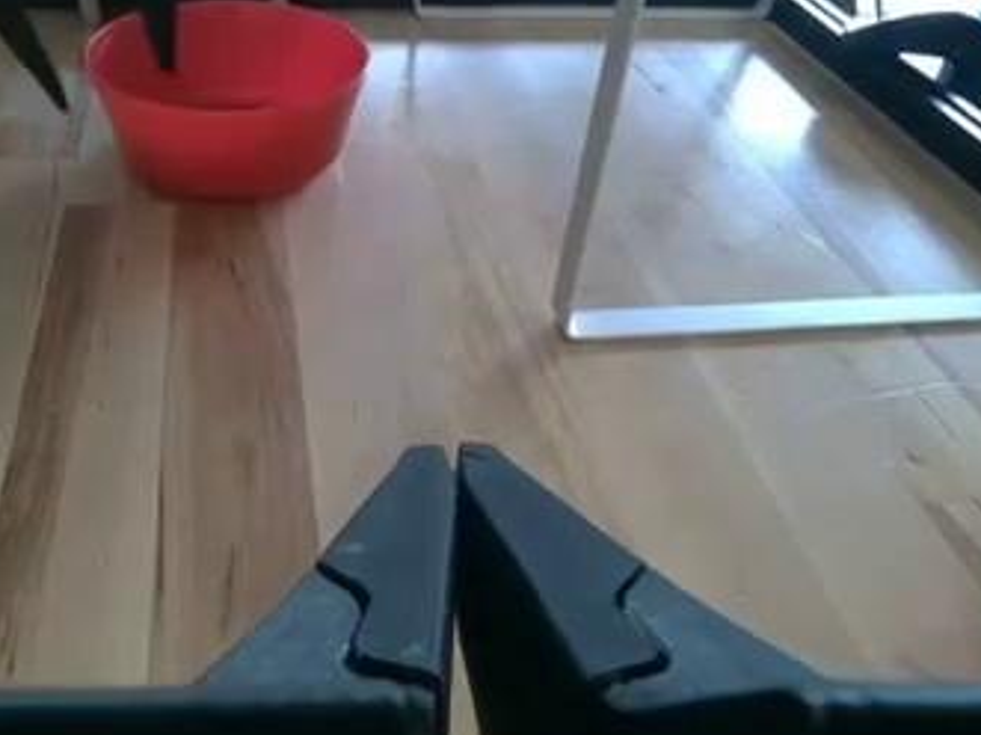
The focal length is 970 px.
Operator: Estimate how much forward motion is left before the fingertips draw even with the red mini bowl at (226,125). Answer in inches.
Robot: 10.7 in
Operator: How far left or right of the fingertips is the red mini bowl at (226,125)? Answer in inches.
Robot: Left 2.5 in
